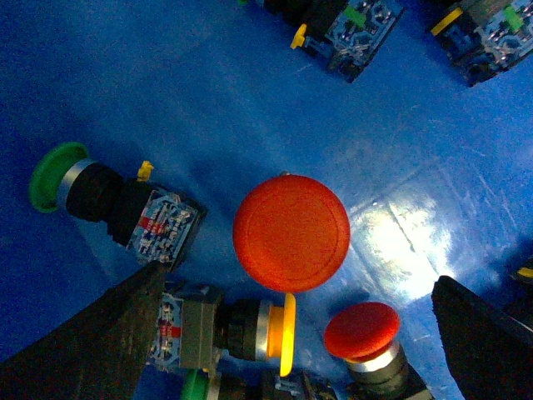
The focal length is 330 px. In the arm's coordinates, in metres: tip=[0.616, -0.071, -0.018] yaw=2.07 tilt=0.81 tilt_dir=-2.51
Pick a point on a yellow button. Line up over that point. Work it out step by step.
Yellow button: at (251, 334)
Spot straight below the gripper: (295, 276)
Gap right in the picture: about -0.022 m
Gap up in the picture: about -0.023 m
Picture right, in the arm's axes = (cos(yaw), sin(yaw)) = (cos(2.07), sin(2.07)) = (-0.479, 0.878)
Picture up, in the arm's axes = (-sin(yaw), cos(yaw)) = (-0.878, -0.479)
Move = gap right * picture right + gap up * picture up = -0.022 * (-0.479, 0.878) + (-0.023) * (-0.878, -0.479) = (0.031, -0.008) m
New position = tip + move = (0.616, -0.071) + (0.031, -0.008) = (0.647, -0.079) m
Distance to move = sqrt(0.031^2 + (-0.008)^2) = 0.032 m
Lined up before moving (within 0.02 m)? 0.032 >= 0.02, so no
